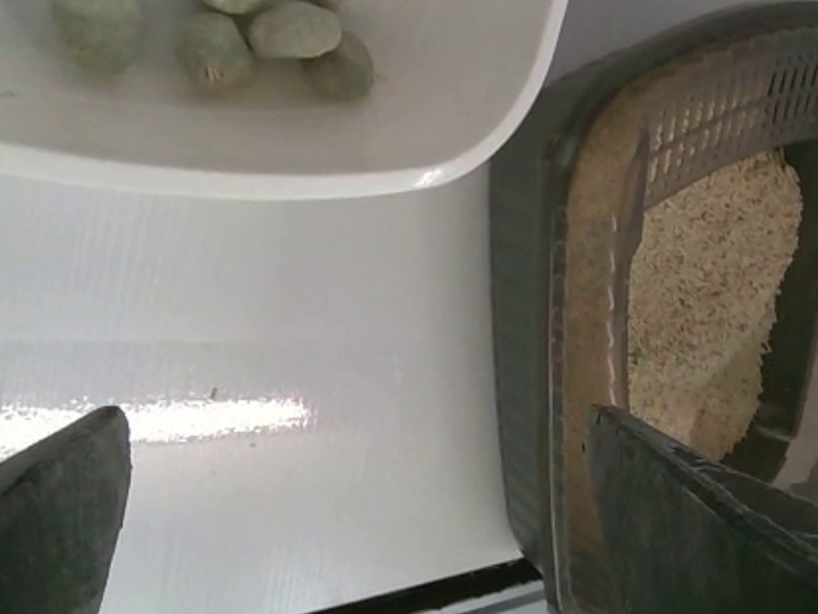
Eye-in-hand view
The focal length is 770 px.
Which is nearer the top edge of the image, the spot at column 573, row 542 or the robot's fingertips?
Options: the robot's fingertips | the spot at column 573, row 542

the robot's fingertips

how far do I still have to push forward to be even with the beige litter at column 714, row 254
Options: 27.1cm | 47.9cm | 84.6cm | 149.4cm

27.1cm

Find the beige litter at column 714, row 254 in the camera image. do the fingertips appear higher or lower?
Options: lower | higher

lower

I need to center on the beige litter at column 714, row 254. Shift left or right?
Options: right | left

right

